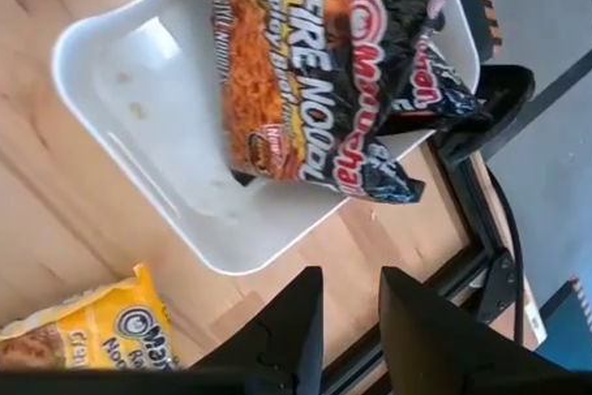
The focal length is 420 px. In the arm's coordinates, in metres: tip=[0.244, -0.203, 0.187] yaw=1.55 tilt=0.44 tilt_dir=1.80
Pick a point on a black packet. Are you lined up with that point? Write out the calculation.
Black packet: at (321, 82)
Spot straight below the gripper: (207, 175)
Error right in the image ≈ 0.037 m
Error up in the image ≈ 0.055 m
Image right, in the arm's axes = (cos(yaw), sin(yaw)) = (cos(1.55), sin(1.55)) = (0.021, 1.000)
Image up, in the arm's axes = (-sin(yaw), cos(yaw)) = (-1.000, 0.021)
Move = error right × image right + error up × image up = 0.037 × (0.021, 1.000) + 0.055 × (-1.000, 0.021) = (-0.054, 0.038) m
Goal = tip + move = (0.244, -0.203) + (-0.054, 0.038) = (0.190, -0.165) m
Distance to move = √((-0.054)² + 0.038²) = 0.066 m
Lined up (within 0.02 m)? 0.066 ≥ 0.02, so no
